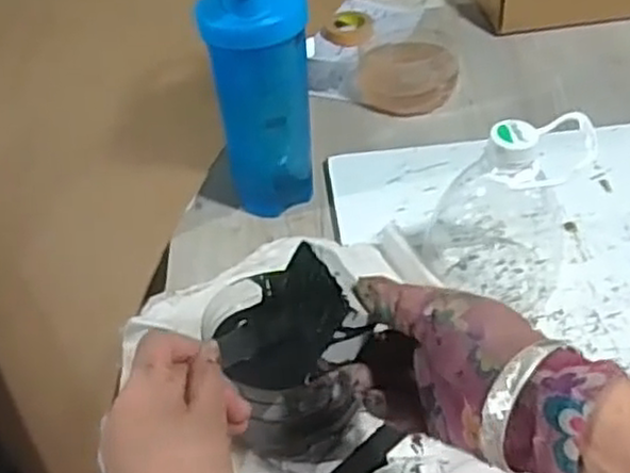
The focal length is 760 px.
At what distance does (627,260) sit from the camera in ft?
2.106

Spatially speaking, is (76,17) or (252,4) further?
(76,17)

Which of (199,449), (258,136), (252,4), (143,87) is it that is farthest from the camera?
(143,87)

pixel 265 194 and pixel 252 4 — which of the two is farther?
pixel 265 194

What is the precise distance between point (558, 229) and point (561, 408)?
37.9cm

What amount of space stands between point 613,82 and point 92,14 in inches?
24.53

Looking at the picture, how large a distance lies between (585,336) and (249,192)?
308 mm

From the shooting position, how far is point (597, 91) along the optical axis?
0.815m

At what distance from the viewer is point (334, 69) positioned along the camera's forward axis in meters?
0.884

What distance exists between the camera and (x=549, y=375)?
0.325 meters

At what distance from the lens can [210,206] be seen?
0.722m

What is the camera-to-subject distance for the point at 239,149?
671mm

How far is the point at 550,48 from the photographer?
2.971 feet

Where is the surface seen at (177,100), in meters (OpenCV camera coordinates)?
(-0.138, -0.136, 0.748)

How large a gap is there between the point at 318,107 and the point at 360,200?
0.178 metres

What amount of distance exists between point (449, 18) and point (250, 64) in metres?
0.434

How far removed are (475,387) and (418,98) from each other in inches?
20.77

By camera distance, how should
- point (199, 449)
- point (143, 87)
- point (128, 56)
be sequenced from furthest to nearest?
point (128, 56) > point (143, 87) > point (199, 449)

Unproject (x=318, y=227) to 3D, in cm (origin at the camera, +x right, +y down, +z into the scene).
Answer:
(0.3, -0.8, 68.9)

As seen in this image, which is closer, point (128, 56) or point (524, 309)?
point (524, 309)

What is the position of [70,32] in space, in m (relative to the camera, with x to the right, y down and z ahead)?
(-0.312, -0.261, 0.947)

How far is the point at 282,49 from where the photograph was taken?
0.593 m

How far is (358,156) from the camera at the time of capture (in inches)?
29.81
